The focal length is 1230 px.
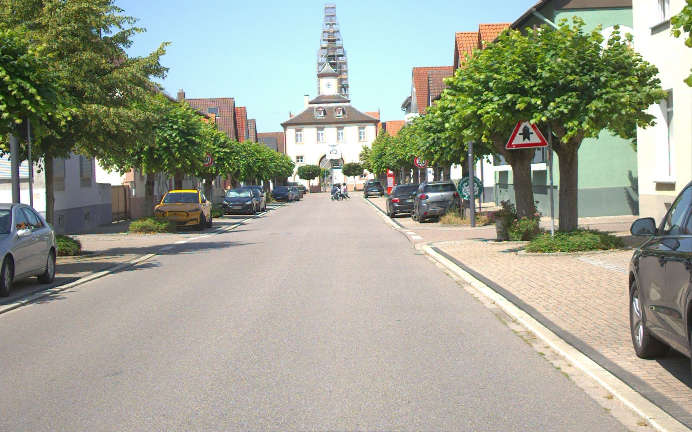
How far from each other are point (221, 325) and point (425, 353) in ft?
10.1

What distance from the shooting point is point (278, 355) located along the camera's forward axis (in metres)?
11.3

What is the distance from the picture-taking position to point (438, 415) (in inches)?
328

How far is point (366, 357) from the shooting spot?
36.5 feet

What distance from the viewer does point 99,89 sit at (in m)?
29.0

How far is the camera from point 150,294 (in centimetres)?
1863

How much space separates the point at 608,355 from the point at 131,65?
21.4 metres

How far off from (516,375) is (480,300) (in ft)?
21.4

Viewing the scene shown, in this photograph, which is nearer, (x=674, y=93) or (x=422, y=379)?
(x=422, y=379)

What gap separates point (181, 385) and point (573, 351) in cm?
383

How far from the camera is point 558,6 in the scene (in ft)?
147

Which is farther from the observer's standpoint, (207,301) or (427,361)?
(207,301)

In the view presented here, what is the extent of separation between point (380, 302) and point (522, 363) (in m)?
5.54

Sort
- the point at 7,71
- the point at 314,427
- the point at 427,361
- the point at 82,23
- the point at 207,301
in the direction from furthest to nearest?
1. the point at 82,23
2. the point at 7,71
3. the point at 207,301
4. the point at 427,361
5. the point at 314,427

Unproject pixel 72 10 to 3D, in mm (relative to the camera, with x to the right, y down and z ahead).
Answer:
(-6179, -4562, 28163)

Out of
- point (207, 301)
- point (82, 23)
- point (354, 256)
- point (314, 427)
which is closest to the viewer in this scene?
point (314, 427)

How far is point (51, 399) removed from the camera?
917 centimetres

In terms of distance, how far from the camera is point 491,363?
427 inches

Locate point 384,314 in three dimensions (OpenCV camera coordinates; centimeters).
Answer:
(49, 122, 1470)

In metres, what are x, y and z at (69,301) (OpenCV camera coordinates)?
(-3.97, 1.30, 17.86)

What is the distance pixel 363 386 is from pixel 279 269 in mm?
13385

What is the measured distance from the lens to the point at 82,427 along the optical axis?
8.13m
